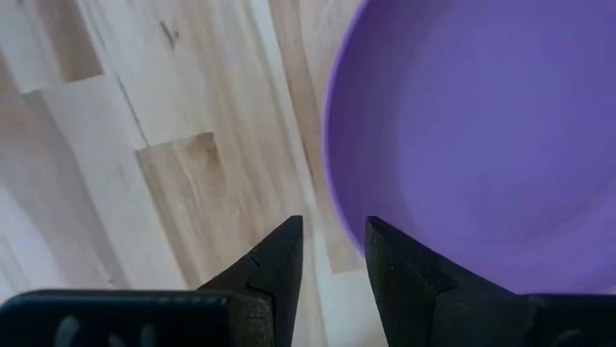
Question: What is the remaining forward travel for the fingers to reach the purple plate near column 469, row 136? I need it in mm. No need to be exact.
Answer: 73

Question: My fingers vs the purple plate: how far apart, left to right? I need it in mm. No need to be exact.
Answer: 78 to the right

